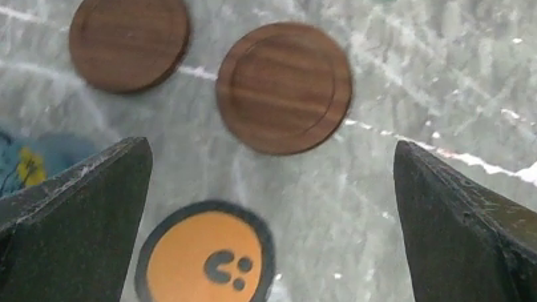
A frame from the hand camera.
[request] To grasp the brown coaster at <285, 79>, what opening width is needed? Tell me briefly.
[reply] The width of the brown coaster at <285, 79> is 8.9 centimetres.
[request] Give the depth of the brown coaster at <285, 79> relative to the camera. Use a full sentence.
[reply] The brown coaster at <285, 79> lies at roughly 34.4 centimetres from the camera.
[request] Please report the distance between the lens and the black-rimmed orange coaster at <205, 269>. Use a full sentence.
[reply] From where the picture was taken, the black-rimmed orange coaster at <205, 269> is about 32.4 centimetres away.
